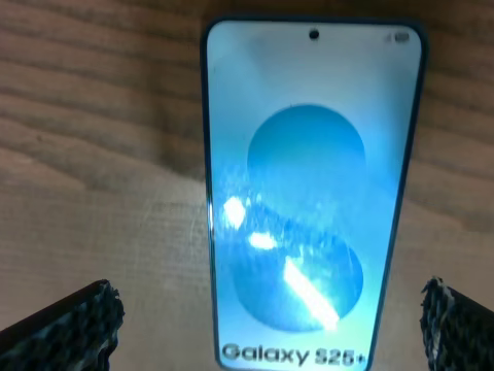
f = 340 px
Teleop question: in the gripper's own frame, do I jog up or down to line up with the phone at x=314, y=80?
Up

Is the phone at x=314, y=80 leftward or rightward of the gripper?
Right

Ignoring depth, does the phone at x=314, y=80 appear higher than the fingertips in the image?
Yes

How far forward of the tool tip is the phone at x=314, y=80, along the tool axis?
4.6 cm

